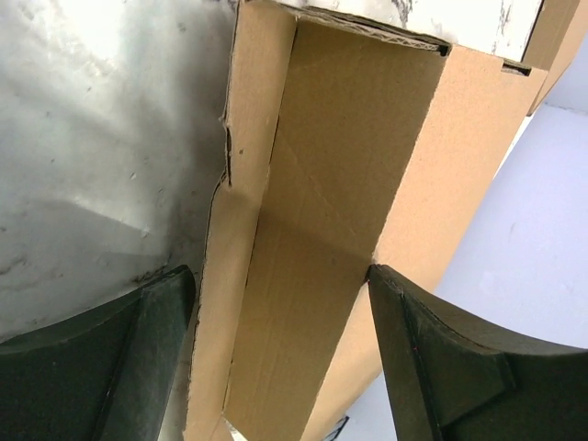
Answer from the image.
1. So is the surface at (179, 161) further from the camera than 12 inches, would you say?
No
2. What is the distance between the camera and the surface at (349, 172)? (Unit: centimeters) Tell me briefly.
From the lens, the surface at (349, 172) is about 13.3 centimeters away.
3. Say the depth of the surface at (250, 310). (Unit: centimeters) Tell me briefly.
Measured from the camera, the surface at (250, 310) is 18.7 centimeters away.
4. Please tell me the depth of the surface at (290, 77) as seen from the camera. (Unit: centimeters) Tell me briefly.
The depth of the surface at (290, 77) is 13.4 centimeters.
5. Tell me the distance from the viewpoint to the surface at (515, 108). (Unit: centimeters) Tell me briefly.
The distance from the camera to the surface at (515, 108) is 22.0 centimeters.
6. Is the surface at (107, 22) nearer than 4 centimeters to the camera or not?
No
